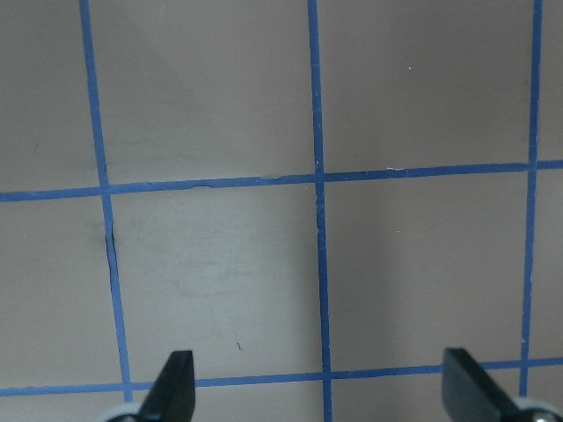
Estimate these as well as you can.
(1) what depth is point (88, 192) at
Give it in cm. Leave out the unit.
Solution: 45.6
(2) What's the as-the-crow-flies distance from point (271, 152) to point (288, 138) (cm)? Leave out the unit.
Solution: 2.5
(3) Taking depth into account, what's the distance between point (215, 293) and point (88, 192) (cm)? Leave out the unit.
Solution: 18.2
